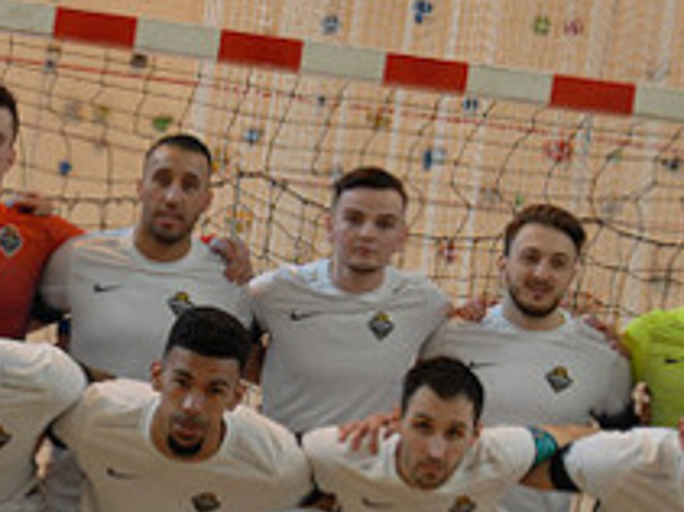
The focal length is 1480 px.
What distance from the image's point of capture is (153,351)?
12.0ft

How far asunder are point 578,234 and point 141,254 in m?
1.09

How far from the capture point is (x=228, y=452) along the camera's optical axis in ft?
10.5

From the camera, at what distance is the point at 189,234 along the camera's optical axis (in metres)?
3.79

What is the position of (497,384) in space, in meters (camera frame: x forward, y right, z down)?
(3.76, 0.38, 0.32)

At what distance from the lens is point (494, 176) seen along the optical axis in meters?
6.52

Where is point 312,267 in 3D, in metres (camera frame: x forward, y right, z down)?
(3.89, -0.08, 0.03)

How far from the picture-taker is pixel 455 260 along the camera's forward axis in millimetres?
6363

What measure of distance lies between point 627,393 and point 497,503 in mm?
561

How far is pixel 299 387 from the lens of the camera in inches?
148

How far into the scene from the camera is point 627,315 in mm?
6510

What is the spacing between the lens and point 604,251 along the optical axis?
22.2 feet

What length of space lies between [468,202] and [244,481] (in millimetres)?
3314

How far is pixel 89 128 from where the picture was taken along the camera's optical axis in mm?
6976

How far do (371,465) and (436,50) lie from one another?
352 cm

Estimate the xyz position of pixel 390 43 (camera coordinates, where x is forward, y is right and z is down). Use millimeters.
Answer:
(6468, 194, -899)
